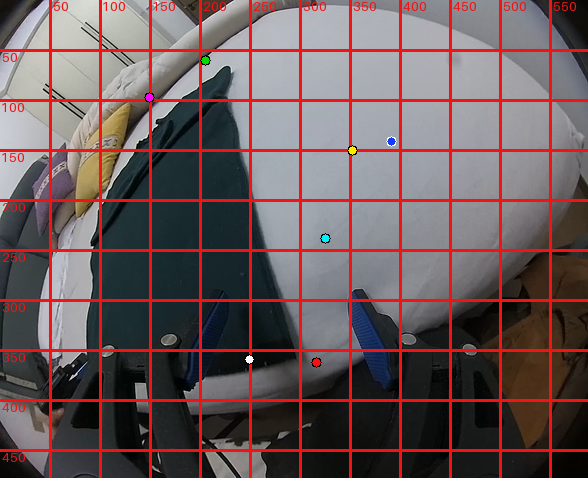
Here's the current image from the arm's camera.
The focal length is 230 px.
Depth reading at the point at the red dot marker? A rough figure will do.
~0.12 m

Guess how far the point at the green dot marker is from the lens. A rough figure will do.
~0.61 m

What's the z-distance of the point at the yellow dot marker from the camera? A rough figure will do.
~0.16 m

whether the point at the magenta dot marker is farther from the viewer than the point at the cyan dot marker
yep

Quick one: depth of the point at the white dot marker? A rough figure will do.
~0.14 m

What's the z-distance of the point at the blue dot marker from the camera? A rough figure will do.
~0.15 m

